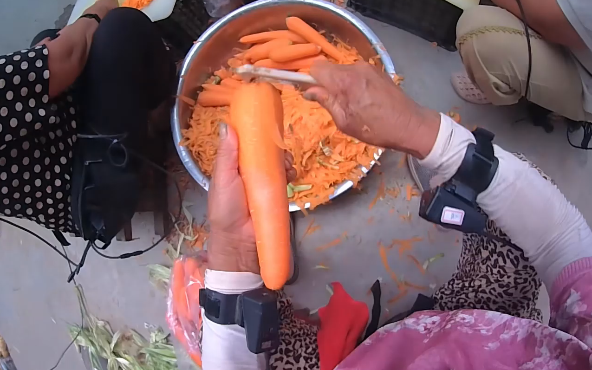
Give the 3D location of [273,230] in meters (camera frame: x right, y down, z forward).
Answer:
(-0.021, 0.042, 0.265)

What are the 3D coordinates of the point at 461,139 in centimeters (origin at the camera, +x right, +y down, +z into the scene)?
(15.2, -4.3, 22.9)

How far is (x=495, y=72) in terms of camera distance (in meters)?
0.378

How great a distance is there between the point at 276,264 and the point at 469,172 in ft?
0.662

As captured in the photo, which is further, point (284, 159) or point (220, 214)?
point (284, 159)

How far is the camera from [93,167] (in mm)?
471

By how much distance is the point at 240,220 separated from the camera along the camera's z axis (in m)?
0.271

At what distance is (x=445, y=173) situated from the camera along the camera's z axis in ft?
0.801

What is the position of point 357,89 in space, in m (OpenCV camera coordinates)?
(0.055, -0.085, 0.241)

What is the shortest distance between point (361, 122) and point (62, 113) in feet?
1.769

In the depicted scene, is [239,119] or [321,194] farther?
[321,194]

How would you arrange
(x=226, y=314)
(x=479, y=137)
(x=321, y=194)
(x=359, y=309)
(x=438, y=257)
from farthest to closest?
1. (x=438, y=257)
2. (x=321, y=194)
3. (x=359, y=309)
4. (x=226, y=314)
5. (x=479, y=137)

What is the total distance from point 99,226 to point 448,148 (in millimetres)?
633

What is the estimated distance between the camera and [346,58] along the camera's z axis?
691 millimetres

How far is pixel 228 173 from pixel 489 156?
0.809 feet

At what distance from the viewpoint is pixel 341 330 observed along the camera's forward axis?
42.9cm

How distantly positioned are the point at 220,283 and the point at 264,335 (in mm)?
69

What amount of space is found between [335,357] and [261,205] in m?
0.281

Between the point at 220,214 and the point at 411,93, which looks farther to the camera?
the point at 411,93

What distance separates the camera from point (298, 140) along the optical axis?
580 millimetres

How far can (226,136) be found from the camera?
26.6cm

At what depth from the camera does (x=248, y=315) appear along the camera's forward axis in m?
0.250

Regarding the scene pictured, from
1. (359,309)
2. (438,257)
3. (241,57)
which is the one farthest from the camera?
(241,57)
